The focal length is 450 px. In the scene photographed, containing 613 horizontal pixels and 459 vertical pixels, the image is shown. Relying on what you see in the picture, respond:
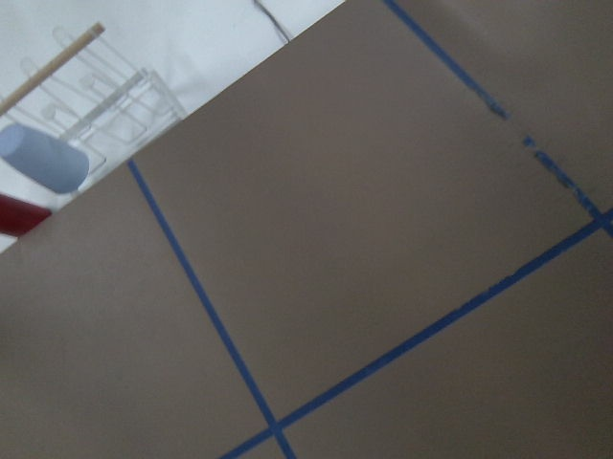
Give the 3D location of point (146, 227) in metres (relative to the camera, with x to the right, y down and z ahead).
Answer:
(-0.191, -0.006, 0.530)

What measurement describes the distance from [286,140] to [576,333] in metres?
0.355

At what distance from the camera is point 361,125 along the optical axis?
49.2 centimetres

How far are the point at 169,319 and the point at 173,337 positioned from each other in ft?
0.067

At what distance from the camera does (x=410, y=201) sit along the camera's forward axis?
18.55 inches

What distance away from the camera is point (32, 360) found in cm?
54.1

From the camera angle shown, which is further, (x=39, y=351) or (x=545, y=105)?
(x=39, y=351)

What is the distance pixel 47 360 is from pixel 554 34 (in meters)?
0.679

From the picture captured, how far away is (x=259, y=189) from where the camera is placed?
50.7 cm

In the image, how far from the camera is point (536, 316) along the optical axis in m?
0.432

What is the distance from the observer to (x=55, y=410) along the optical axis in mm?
526

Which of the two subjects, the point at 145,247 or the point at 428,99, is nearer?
the point at 428,99

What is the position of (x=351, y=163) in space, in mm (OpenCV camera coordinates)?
(49, -75, 490)

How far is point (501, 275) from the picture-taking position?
0.443 metres

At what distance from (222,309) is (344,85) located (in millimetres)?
285

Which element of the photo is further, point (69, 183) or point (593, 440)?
point (69, 183)

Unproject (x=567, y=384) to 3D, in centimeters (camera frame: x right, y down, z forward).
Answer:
(24.6, 14.5, 42.0)

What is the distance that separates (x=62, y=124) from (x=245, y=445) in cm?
51.0

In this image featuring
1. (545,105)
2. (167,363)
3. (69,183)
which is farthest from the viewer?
(69,183)

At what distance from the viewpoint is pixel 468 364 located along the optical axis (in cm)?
43.9

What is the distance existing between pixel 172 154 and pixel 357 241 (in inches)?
9.70

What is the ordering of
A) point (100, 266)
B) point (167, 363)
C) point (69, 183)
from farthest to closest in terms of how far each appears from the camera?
1. point (69, 183)
2. point (100, 266)
3. point (167, 363)

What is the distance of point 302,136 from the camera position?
0.506 meters
